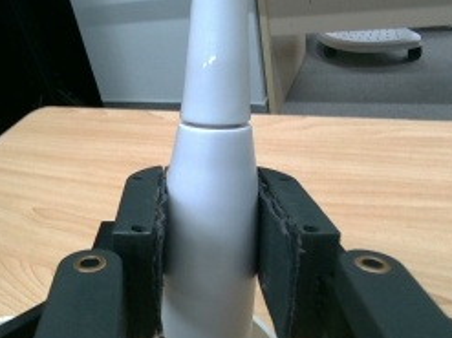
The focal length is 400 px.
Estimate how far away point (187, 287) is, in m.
0.093
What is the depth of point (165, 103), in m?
1.567
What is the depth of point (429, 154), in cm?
31.0
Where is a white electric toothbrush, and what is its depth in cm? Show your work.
Position in the image: (211, 170)
Edges: (167, 174), (257, 177)
Span in the image = sqrt((257 - 167)^2 + (177 - 174)^2) = 90 px
Real span ≈ 2.1 cm
Depth = focal length * real span / span in the image = 400 * 2.1 / 90 = 9.3 cm
